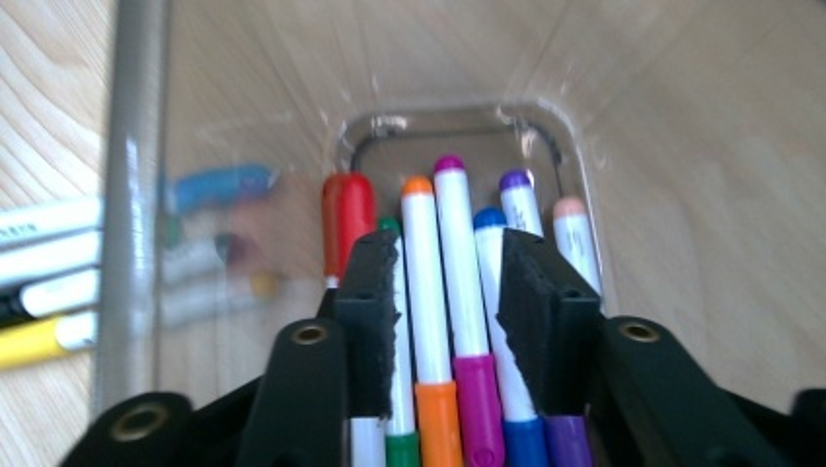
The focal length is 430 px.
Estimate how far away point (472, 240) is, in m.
0.183
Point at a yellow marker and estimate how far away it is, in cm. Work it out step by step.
Pixel: (37, 341)
Opposite edges: (43, 319), (52, 357)
Size in pixels = √((52 - 43)² + (357 - 319)²) = 39 px
Physical size ≈ 1.6 cm
Depth = focal length × physical size / size in pixels = 430 × 1.6 / 39 = 17.6 cm
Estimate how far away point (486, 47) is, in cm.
22.1
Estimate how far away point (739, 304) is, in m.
0.202
